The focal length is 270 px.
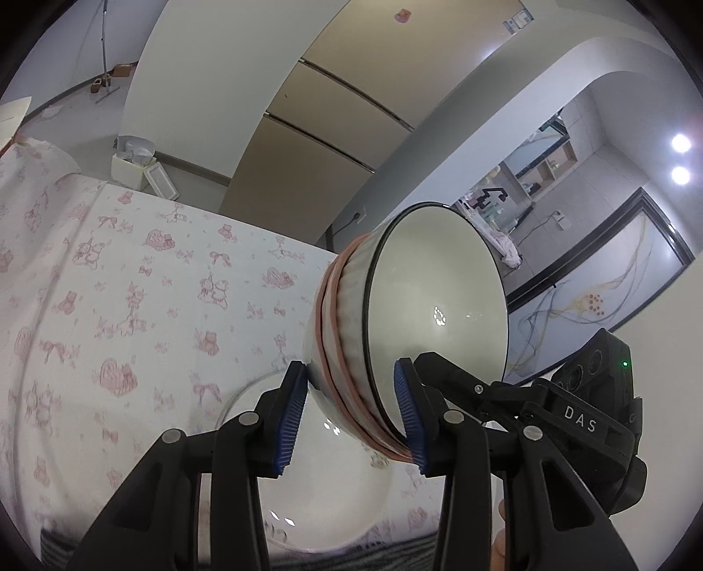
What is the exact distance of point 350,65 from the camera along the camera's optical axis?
2.205ft

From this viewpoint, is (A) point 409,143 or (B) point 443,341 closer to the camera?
(B) point 443,341

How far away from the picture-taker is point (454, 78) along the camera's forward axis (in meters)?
0.709

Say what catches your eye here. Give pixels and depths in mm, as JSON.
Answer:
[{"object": "plain white plate", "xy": [325, 501], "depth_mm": 239}, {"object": "white ribbed bowl", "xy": [421, 325], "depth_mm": 156}, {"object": "worktop", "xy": [132, 281], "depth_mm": 252}]

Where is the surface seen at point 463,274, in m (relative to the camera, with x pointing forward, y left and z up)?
(0.154, -0.068, 0.013)

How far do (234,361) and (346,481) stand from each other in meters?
0.197

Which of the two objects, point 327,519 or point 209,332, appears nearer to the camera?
point 327,519

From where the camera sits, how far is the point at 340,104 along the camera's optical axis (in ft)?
2.616

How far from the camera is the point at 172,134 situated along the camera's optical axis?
1141mm

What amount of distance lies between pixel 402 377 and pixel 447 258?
0.081 m

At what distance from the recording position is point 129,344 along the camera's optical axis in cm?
21.8

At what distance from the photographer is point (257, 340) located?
333mm

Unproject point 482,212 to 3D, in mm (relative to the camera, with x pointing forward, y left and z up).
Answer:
(1781, -980, 631)

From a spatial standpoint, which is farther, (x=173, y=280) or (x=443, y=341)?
(x=173, y=280)

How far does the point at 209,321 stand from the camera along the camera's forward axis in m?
0.302

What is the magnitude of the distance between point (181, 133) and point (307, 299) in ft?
5.070

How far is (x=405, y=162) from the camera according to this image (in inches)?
53.11

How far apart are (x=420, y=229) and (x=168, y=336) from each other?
0.286m
